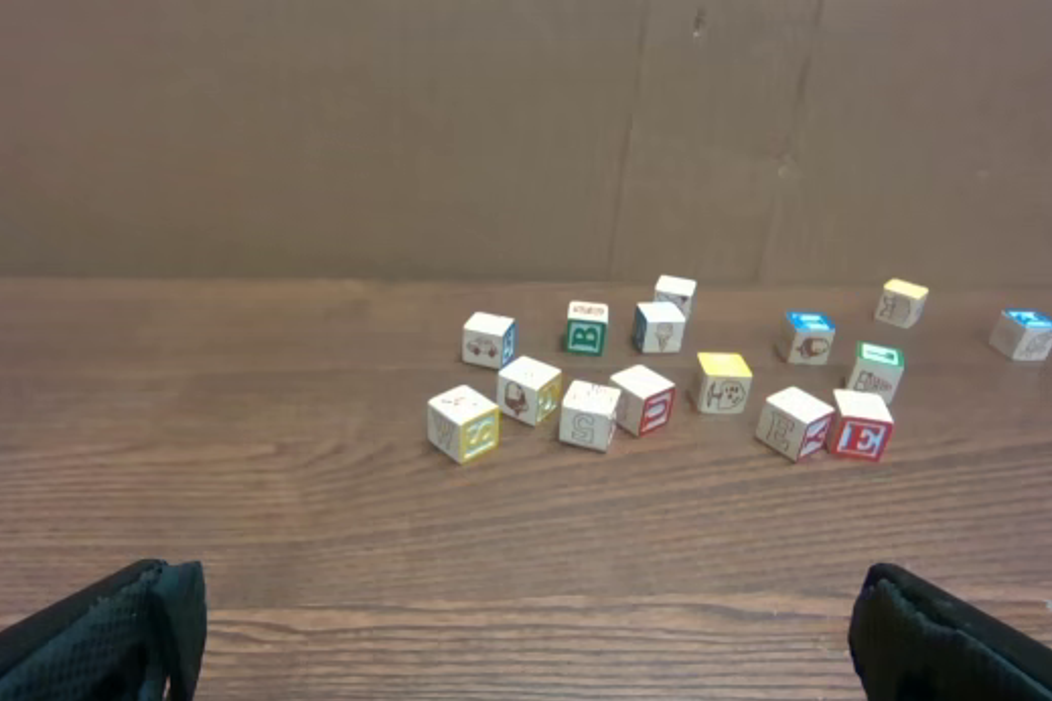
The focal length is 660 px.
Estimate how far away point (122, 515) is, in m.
0.336
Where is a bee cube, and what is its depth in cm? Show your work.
Location: (528, 377)
Endpoints: (529, 357), (529, 424)
Size in the image = 424 − 357 = 67 px
True size ≈ 4.3 cm
Depth = focal length × true size / size in the image = 660 × 4.3 / 67 = 42.4 cm
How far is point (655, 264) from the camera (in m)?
0.627
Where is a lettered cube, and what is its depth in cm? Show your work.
Location: (459, 408)
Endpoints: (430, 439), (495, 407)
Size in the image = √((495 − 430)² + (439 − 407)²) = 72 px
True size ≈ 4.4 cm
Depth = focal length × true size / size in the image = 660 × 4.4 / 72 = 40.3 cm
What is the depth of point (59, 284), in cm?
57.2
